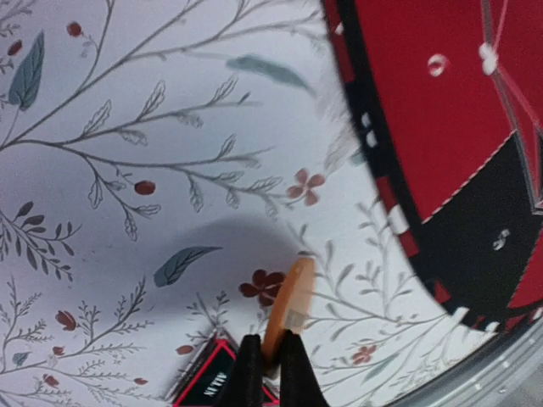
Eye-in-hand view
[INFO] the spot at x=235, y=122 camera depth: 10.3 cm
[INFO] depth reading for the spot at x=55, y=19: 7.9 cm
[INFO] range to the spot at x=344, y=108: 10.8 cm
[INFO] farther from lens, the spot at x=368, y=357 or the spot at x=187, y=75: the spot at x=368, y=357
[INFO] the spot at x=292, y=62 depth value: 10.1 cm
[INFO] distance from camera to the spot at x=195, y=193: 10.6 cm
